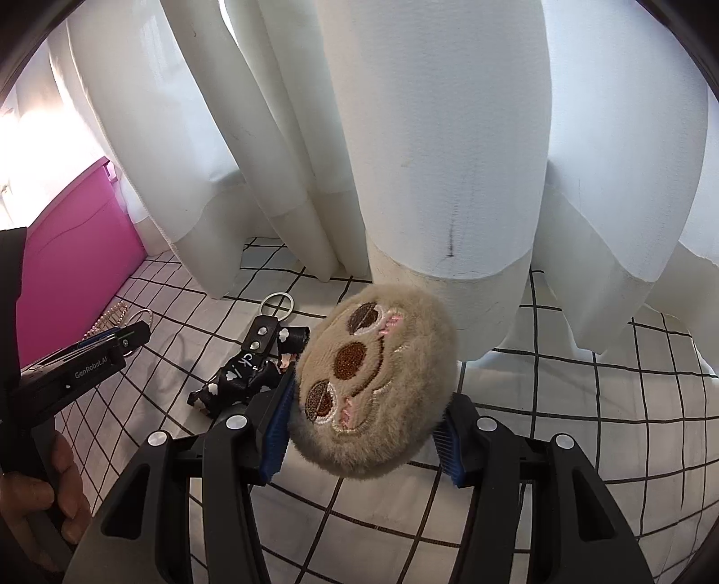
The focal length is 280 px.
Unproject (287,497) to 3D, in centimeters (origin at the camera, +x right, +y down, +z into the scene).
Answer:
(-4.1, 10.4, 12.1)

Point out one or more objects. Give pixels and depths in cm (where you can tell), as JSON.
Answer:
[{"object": "metal ring", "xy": [251, 360]}, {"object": "beige plush sloth-face charm", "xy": [372, 378], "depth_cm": 8.5}]

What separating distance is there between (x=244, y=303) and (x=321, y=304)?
2.81 inches

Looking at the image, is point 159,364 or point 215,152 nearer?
point 159,364

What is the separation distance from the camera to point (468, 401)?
8.8 centimetres

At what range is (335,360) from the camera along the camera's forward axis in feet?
0.305

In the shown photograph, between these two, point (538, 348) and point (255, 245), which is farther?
point (255, 245)

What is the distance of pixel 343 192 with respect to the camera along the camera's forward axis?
0.171 meters

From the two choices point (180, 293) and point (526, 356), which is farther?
point (180, 293)

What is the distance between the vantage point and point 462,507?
0.106 metres

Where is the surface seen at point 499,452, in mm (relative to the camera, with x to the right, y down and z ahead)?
(37, 40, 61)

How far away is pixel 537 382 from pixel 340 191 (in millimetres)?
175

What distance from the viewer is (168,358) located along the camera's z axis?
198 millimetres

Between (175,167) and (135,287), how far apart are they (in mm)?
219

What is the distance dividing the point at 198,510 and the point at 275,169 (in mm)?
223

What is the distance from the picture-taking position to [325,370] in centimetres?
9.2

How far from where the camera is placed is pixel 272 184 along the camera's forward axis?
6.36 inches

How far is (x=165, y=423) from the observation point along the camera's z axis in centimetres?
15.7
